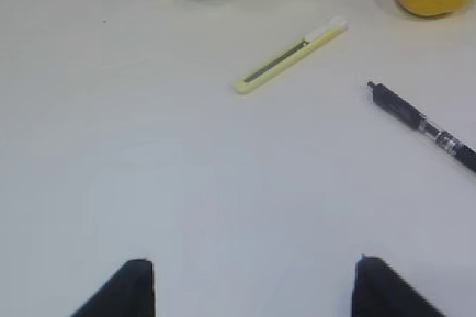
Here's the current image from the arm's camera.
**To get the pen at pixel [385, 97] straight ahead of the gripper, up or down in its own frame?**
It's down in the gripper's frame.

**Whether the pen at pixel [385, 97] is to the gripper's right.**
Yes.

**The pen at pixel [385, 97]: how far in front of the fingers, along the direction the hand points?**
32.6 cm or so.

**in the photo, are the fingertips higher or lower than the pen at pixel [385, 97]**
In the photo, the fingertips appear lower than the pen at pixel [385, 97].

